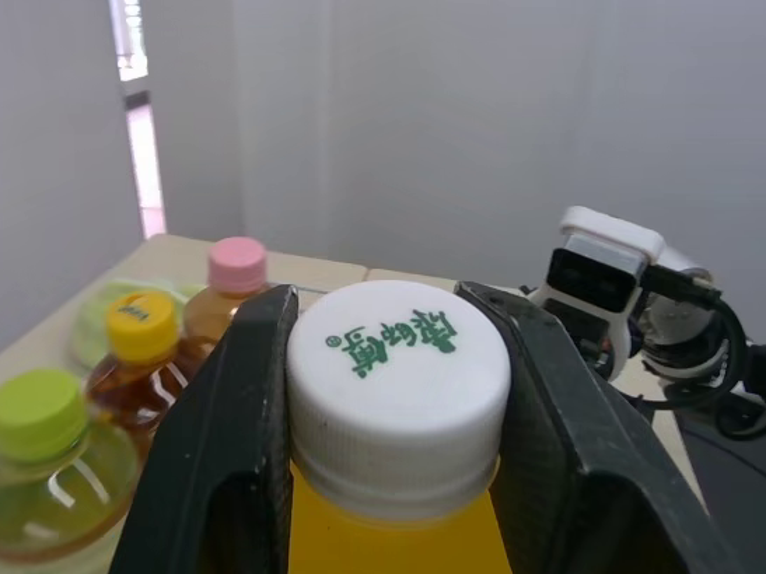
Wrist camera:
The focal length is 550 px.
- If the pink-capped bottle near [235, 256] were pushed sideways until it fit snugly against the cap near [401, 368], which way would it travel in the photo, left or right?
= right
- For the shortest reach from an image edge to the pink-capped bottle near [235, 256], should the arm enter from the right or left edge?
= left
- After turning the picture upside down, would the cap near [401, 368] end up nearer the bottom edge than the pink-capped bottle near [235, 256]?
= no
